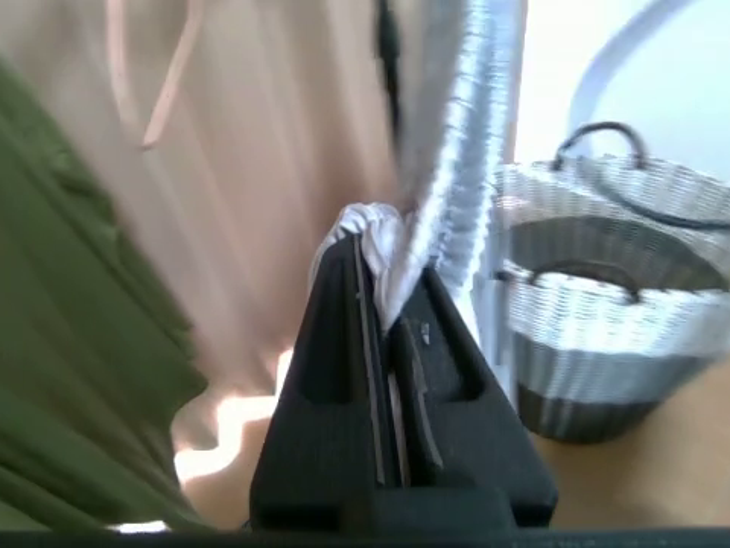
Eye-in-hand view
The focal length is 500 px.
> How far back from the lens is the point at (342, 81) in millimetres?
920
> How far back from the lens is the point at (37, 279) in millimetres?
406
> How far back from the lens is the point at (707, 463) in millimetres?
987
> How far back from the lens is the point at (350, 117) in millimetres?
974
> How far back from the lens is the point at (279, 315) in millimetres?
1097
> How far back from the lens is the point at (593, 229) in millimetres?
1029
> How far away does the point at (683, 92) sit from the point where this was shot in millimetres?
1111
> How far is the point at (593, 229) to the point at (707, 463) in millimetres?
493
